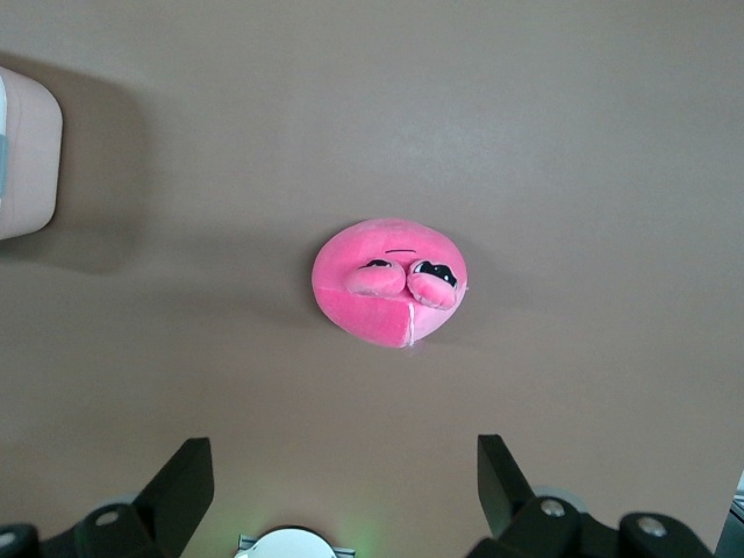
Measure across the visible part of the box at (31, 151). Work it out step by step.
Physical span ≈ 18.9 cm
Endpoints: (31, 79), (31, 233)
Span in pixels = 233 - 79 = 154 px
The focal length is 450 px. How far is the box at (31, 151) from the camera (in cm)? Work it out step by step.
Distance from the camera = focal length · physical span / span in pixels = 450 · 18.9 / 154 = 55.2 cm
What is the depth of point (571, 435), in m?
0.685
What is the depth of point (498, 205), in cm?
61.2
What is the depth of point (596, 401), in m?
0.674
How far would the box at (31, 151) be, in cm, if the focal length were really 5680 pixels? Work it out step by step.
Distance from the camera = focal length · physical span / span in pixels = 5680 · 18.9 / 154 = 697.1 cm
